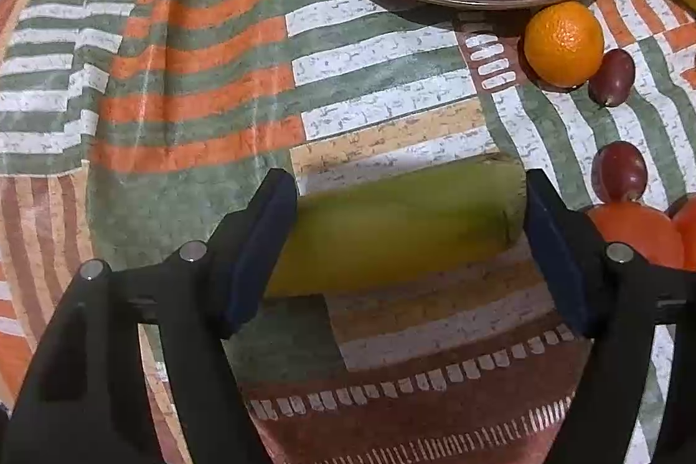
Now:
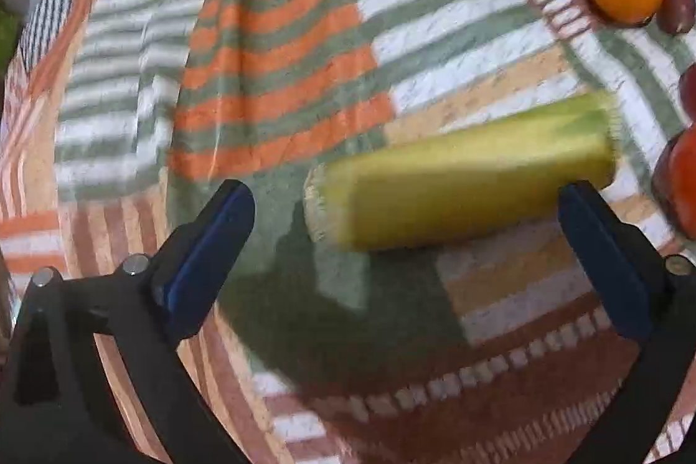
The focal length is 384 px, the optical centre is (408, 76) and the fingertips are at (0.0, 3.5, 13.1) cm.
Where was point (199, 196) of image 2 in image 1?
[117, 189]
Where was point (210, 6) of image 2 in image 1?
out of view
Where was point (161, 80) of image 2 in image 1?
[91, 67]
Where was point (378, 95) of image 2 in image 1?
[290, 118]
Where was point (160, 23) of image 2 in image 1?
[101, 0]
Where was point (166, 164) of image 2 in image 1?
[88, 153]
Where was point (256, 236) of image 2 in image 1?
[165, 238]
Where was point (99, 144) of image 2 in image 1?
[30, 117]
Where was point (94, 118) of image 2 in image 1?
[28, 91]
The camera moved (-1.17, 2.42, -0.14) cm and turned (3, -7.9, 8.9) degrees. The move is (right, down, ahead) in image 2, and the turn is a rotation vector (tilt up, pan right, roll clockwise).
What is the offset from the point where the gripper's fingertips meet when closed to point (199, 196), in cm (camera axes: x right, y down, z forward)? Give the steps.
Same point in image 1: (117, 189)
Lens distortion: too large to triangulate
Estimated depth ≈ 14.5 cm
Right of the camera ≈ -9.2 cm
Down from the camera ≈ 5.3 cm
Offset = (right, down, depth) - fingertips = (-9.2, 5.3, 14.5) - (0.0, 3.5, 13.1) = (-9.2, 1.8, 1.4) cm
Between the fingers? no
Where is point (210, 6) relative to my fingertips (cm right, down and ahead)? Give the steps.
Same point in image 1: out of view, so can't triangulate
Estimated depth ≈ 19.8 cm
Right of the camera ≈ -11.5 cm
Down from the camera ≈ -4.0 cm
Offset = (right, down, depth) - fingertips = (-11.5, -4.0, 19.8) - (0.0, 3.5, 13.1) = (-11.5, -7.5, 6.7) cm
Between the fingers? no
